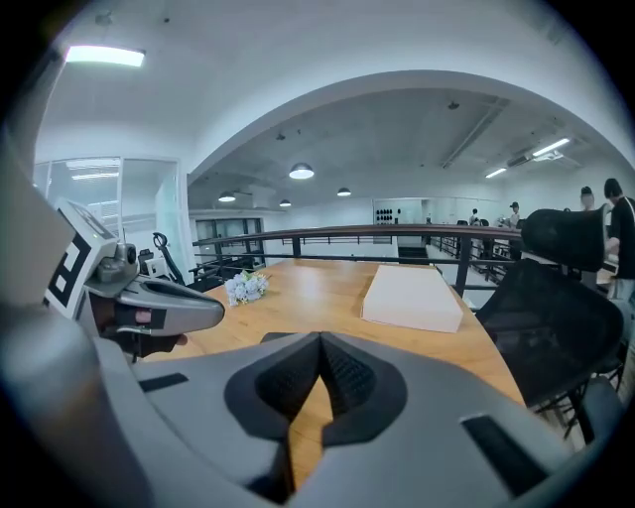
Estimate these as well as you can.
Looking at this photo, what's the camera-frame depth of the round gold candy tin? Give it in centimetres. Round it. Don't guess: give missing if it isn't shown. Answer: missing
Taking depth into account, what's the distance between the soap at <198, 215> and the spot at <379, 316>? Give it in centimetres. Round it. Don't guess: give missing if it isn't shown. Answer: missing
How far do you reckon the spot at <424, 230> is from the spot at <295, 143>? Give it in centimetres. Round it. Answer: 368
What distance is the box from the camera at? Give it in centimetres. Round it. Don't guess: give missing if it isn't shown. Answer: 35
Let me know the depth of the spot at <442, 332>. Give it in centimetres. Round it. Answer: 27
